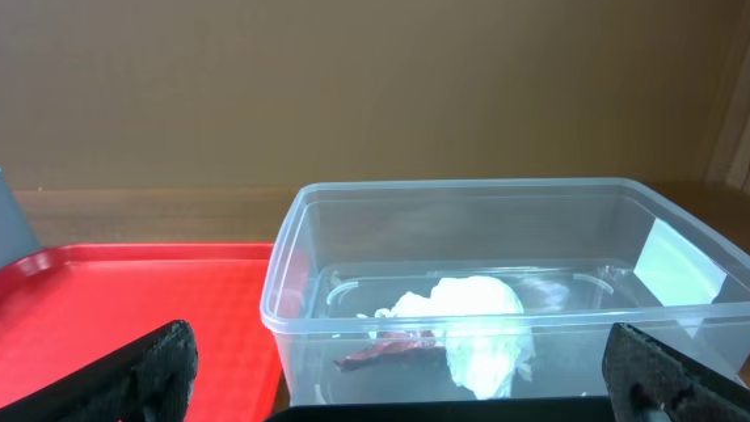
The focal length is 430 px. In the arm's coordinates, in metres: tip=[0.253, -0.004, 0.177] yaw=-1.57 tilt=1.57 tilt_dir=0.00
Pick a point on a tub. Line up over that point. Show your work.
Tub: pixel (510, 194)
Where the gripper would land: below the image
Error right in the image: about 0.102 m
Error up in the image: about 0.290 m
Image right, in the arm's axes = (cos(yaw), sin(yaw)) = (cos(-1.57), sin(-1.57)) = (0.001, -1.000)
Image up, in the arm's axes = (-sin(yaw), cos(yaw)) = (1.000, 0.001)
Move = error right * image right + error up * image up = 0.102 * (0.001, -1.000) + 0.290 * (1.000, 0.001) = (0.290, -0.102) m
New position = tip + move = (0.253, -0.004) + (0.290, -0.102) = (0.543, -0.106) m
Length of the move = sqrt(0.290^2 + (-0.102)^2) = 0.307 m
Lined up already (within 0.02 m)? 0.307 >= 0.02, so no
